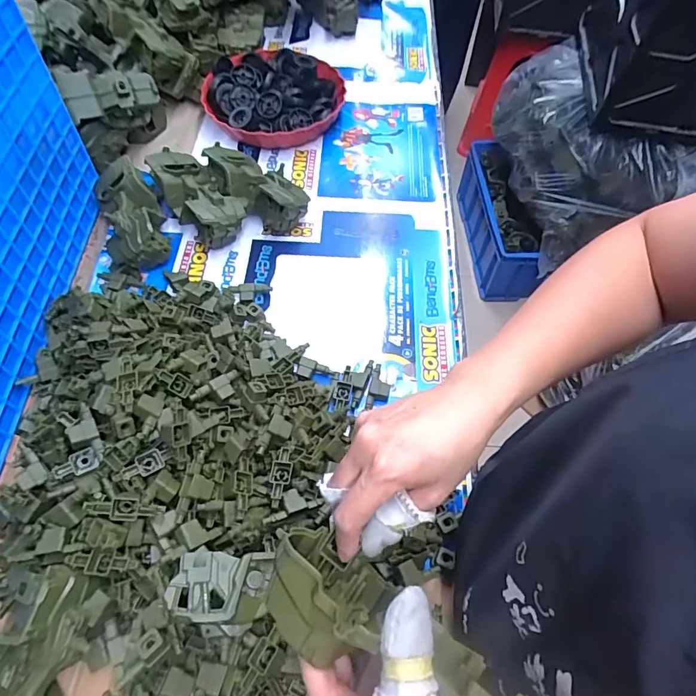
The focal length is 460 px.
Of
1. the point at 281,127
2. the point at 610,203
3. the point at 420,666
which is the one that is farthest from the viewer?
the point at 610,203

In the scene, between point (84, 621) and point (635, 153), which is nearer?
point (84, 621)

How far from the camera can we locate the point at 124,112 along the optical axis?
695mm

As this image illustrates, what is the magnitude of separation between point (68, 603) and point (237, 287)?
1.286ft

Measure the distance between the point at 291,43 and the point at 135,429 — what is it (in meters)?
0.902

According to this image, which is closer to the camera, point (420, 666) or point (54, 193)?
point (420, 666)

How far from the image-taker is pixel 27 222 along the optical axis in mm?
526

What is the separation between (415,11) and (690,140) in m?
0.716

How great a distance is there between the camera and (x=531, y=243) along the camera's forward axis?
132.1 centimetres

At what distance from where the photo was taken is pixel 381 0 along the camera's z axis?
101.9 centimetres

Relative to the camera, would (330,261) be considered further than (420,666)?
Yes

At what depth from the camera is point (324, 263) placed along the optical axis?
2.270ft

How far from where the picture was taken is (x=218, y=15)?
0.895 meters

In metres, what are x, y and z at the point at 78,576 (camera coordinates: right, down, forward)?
(-0.232, 0.196, 0.394)

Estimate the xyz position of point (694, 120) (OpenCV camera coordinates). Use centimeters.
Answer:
(79.6, -52.3, 105.4)

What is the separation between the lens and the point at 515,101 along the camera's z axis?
1.286 metres

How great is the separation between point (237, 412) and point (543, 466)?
33.3 centimetres

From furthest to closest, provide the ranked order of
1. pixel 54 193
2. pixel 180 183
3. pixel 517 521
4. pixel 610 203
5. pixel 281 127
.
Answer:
pixel 610 203 > pixel 281 127 > pixel 180 183 > pixel 54 193 > pixel 517 521

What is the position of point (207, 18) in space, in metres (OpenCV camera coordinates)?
(-0.259, -0.608, 0.846)

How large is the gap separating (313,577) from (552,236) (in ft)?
3.987

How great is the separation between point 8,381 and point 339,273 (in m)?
0.442

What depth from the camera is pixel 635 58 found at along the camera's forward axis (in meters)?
0.971

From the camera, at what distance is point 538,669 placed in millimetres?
254
